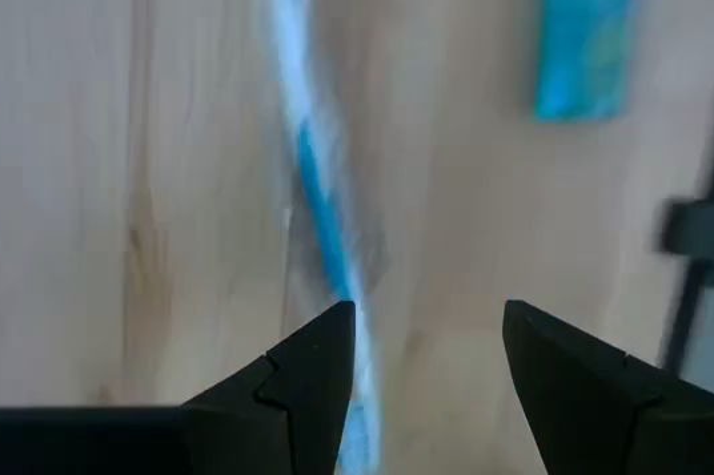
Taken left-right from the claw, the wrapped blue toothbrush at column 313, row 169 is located 34 millimetres left.
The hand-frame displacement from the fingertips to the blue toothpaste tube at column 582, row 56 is 54 millimetres right, 64 millimetres up and 57 millimetres forward.
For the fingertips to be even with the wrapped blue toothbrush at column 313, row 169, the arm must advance 39 millimetres.
